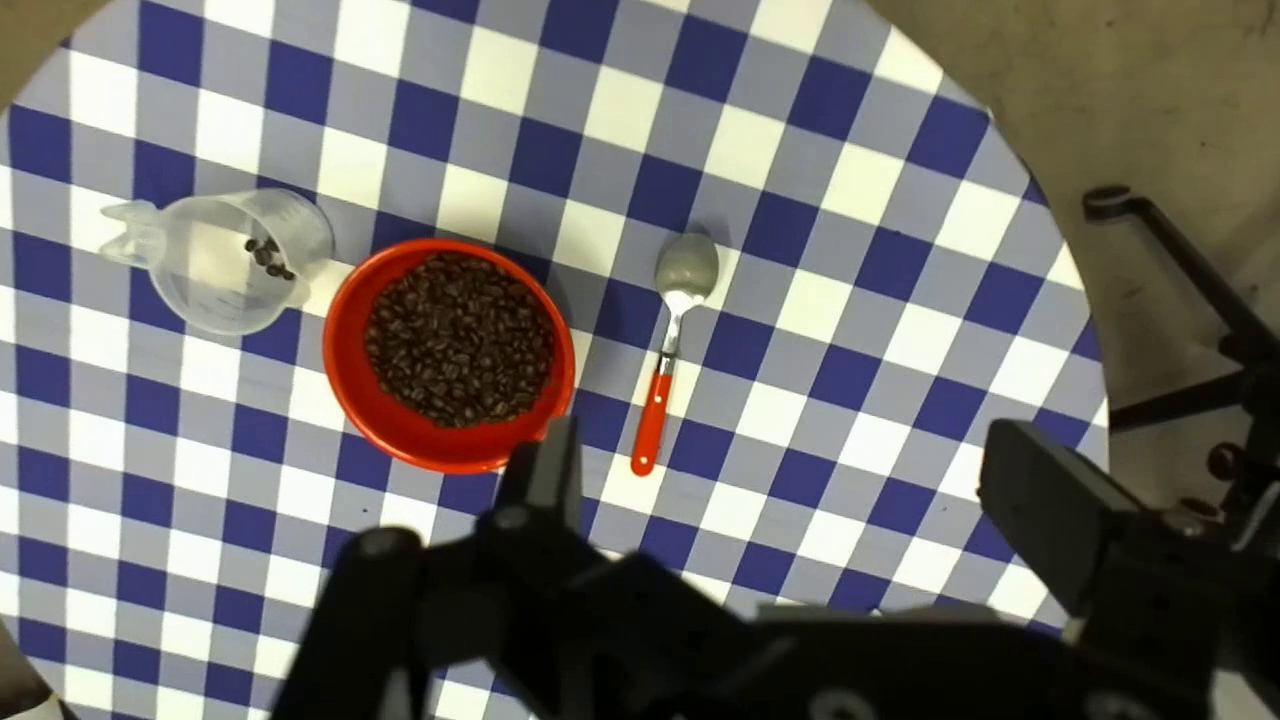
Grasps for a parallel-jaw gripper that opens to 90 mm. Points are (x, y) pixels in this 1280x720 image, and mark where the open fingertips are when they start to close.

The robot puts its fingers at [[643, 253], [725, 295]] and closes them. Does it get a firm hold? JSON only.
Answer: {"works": true}

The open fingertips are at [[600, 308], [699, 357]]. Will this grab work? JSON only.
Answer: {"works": false, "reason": "misses"}

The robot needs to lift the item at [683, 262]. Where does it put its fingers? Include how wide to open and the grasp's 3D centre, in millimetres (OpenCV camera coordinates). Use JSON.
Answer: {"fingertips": [[645, 253], [716, 300]], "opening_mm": 58, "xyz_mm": [29, -56, 494]}

